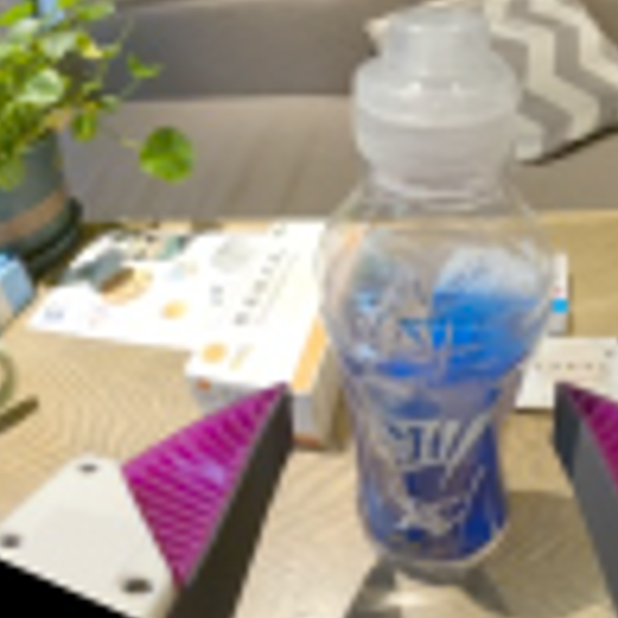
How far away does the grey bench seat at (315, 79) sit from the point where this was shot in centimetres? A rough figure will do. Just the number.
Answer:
134
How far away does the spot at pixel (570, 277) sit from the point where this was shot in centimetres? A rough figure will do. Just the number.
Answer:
39
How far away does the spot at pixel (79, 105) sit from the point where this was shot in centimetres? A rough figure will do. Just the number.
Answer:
49
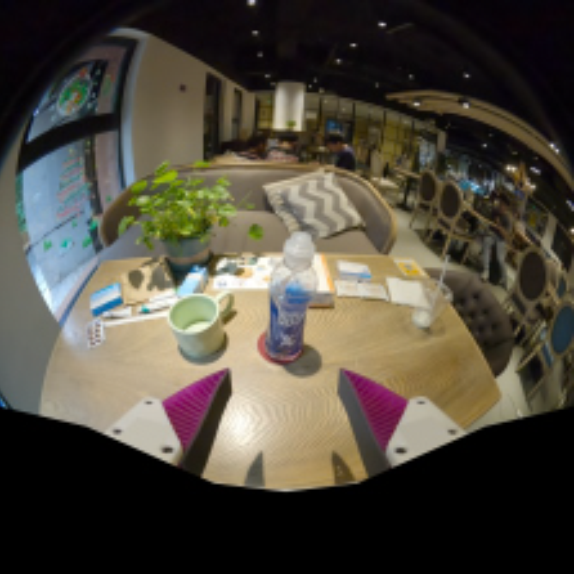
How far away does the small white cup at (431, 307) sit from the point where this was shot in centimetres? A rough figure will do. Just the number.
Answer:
46
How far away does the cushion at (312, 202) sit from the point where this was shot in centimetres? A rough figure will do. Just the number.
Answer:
131
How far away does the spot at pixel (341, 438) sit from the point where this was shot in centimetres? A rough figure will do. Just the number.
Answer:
30
